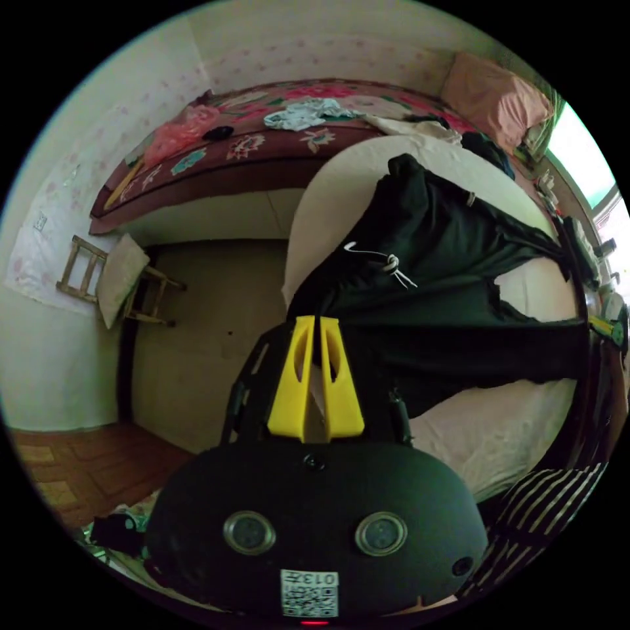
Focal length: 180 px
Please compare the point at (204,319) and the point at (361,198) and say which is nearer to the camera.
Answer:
the point at (361,198)
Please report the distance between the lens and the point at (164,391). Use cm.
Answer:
roughly 111.4cm
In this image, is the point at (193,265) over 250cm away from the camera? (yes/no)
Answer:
no
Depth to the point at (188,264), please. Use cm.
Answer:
roughly 129.6cm
